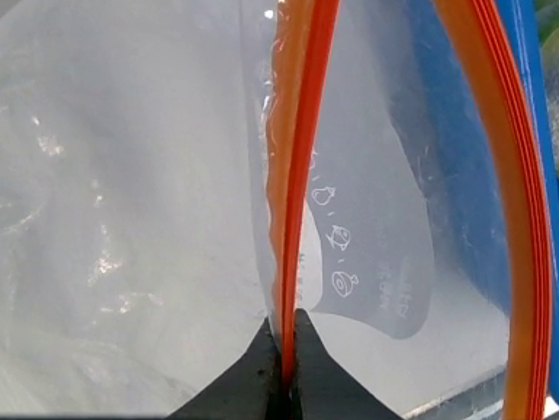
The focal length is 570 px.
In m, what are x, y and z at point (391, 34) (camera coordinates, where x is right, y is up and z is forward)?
(0.065, 0.103, 0.336)

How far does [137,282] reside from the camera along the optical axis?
0.321 metres

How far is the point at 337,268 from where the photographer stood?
1.178ft

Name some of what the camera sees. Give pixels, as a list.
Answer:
- zipper [309, 118]

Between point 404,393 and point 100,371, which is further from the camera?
point 404,393

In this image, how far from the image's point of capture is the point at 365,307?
1.222 feet

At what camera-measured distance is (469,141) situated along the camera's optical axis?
0.319 meters

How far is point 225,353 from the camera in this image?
345mm

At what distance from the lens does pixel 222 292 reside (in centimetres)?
33.8

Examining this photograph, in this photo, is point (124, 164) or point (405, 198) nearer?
point (124, 164)

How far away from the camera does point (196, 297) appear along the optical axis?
333mm

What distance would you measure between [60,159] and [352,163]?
0.166m

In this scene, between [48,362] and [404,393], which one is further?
[404,393]

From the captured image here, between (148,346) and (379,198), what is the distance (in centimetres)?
16.8

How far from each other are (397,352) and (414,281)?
2.08 inches

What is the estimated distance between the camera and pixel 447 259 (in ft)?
1.261

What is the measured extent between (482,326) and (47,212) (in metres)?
0.307

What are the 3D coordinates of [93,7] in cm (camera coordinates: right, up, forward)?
(-9.2, 10.0, 28.8)
